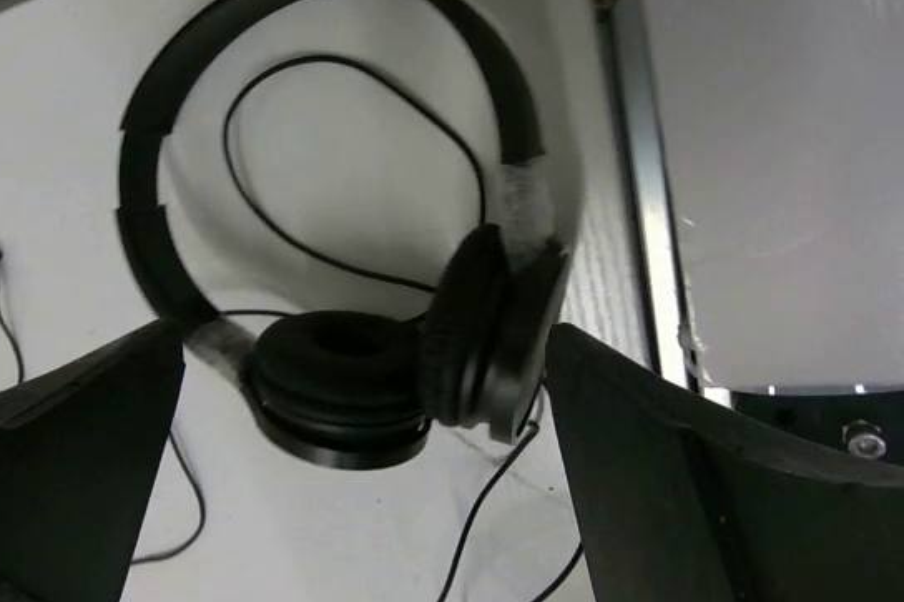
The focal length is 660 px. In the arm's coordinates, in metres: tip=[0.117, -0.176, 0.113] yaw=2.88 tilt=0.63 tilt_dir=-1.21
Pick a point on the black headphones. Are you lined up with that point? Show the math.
Black headphones: pixel (341, 383)
Spot straight below the gripper: (481, 212)
Error right in the picture ≈ -0.028 m
Error up in the picture ≈ -0.045 m
Picture right, in the arm's axes = (cos(yaw), sin(yaw)) = (cos(2.88), sin(2.88)) = (-0.966, 0.259)
Picture up, in the arm's axes = (-sin(yaw), cos(yaw)) = (-0.259, -0.966)
Move = error right × picture right + error up × picture up = -0.028 × (-0.966, 0.259) + (-0.045) × (-0.259, -0.966) = (0.039, 0.036) m
Target = tip + move = (0.117, -0.176) + (0.039, 0.036) = (0.156, -0.140) m
Length of the move = √(0.039² + 0.036²) = 0.053 m
Lined up (within 0.02 m)? 0.053 ≥ 0.02, so no
